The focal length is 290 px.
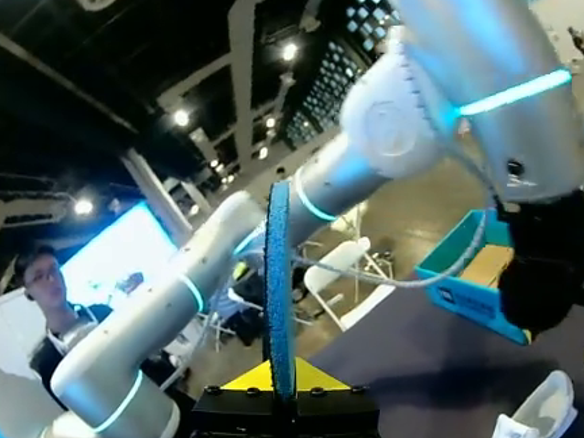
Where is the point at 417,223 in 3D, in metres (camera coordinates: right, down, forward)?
(1.569, 0.027, 3.343)

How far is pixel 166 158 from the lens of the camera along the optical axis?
664.9cm

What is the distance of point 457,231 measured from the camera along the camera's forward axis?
2.547ft

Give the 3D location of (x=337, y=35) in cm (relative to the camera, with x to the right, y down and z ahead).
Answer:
(119.2, -490.9, 637.2)

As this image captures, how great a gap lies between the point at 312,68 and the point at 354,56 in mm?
1225

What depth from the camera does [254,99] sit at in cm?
724.6

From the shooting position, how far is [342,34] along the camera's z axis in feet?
20.56

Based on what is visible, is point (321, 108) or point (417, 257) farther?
point (321, 108)

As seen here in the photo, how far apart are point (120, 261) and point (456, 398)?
1880 millimetres

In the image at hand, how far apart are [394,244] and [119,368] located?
334.7 cm

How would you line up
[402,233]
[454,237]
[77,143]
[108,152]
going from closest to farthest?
1. [454,237]
2. [402,233]
3. [77,143]
4. [108,152]

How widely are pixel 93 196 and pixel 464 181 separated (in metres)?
7.67

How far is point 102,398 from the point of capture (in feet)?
0.79

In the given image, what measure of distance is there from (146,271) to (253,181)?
555.7 cm

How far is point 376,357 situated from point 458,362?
27.1cm

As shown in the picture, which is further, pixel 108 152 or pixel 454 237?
pixel 108 152

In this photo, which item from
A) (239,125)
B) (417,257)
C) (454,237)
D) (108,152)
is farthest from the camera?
(239,125)

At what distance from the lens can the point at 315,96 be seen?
7304 millimetres

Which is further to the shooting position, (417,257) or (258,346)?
(258,346)

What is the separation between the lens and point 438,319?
69.0 centimetres

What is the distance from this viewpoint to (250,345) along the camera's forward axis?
3315 millimetres

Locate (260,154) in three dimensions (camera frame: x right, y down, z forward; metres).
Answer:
(-0.813, -1.679, 7.249)

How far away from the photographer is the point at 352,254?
1.81 m
